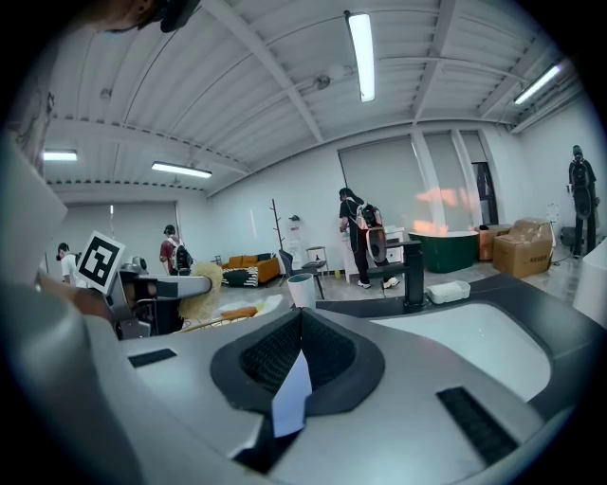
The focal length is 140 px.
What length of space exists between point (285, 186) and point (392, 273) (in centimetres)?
311.0

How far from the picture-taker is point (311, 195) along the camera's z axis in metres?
2.921

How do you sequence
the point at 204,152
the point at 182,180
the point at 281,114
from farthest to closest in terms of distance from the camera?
the point at 182,180 → the point at 204,152 → the point at 281,114

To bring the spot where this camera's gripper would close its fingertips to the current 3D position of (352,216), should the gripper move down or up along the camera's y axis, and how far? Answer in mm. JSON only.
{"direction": "up", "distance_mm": 380}

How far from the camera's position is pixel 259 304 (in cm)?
163.3

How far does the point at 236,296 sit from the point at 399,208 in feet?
11.792

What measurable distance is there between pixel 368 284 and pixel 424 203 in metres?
1.926

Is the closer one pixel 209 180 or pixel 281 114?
pixel 281 114

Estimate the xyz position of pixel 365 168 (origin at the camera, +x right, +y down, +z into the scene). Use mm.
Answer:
(1233, -1430, 2574)

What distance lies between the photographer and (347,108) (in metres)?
1.841

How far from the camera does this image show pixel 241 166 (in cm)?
301.9

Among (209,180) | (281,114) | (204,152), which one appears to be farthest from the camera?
(209,180)

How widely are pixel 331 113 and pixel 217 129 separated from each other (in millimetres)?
1904

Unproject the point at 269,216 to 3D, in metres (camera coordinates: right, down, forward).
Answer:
(-0.806, -0.542, 3.307)

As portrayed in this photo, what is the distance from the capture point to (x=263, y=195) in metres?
3.320

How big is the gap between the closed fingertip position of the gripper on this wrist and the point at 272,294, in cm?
256.6

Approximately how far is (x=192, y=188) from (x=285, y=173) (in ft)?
9.569

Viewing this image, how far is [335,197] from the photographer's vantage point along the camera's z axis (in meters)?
2.766

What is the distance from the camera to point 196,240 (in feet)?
12.225

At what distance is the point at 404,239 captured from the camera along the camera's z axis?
88.86 inches

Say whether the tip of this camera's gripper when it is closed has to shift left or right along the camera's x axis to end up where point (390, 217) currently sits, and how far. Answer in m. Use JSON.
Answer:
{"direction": "right", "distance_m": 1.658}

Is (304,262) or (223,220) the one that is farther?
(223,220)

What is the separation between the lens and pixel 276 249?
331.4 centimetres

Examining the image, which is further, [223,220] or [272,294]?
[223,220]

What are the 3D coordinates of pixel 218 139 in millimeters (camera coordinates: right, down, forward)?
(-1511, -1768, 2015)

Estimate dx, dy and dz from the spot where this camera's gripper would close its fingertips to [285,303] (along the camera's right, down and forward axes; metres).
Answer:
(-0.203, 0.694, 1.468)

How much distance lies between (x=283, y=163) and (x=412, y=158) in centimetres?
276.2
